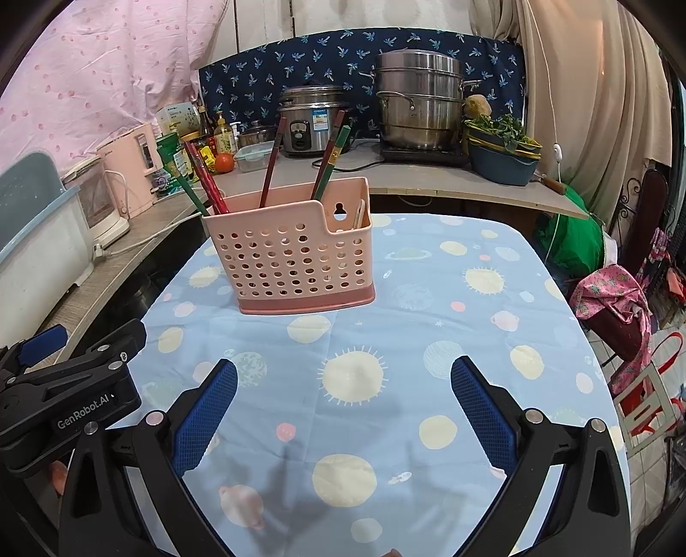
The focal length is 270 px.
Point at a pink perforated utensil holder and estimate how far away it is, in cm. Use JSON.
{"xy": [296, 254], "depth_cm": 28.5}
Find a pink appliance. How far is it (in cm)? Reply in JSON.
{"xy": [134, 196], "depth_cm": 52.7}
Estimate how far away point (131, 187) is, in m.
0.509
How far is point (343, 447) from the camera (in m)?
0.206
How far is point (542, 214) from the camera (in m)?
0.689
